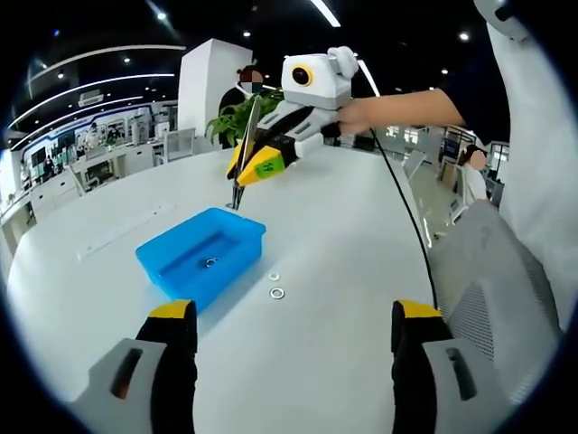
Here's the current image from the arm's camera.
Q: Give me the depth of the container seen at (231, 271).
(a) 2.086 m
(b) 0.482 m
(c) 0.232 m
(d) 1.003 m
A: (c)
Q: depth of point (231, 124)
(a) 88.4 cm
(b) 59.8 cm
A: (b)
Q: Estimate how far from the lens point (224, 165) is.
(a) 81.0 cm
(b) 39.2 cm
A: (a)
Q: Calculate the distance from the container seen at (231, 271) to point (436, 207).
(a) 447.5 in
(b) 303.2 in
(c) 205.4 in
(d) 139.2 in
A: (d)
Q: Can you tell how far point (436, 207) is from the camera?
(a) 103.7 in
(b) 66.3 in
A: (a)
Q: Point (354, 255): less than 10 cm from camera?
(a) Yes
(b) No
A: (b)
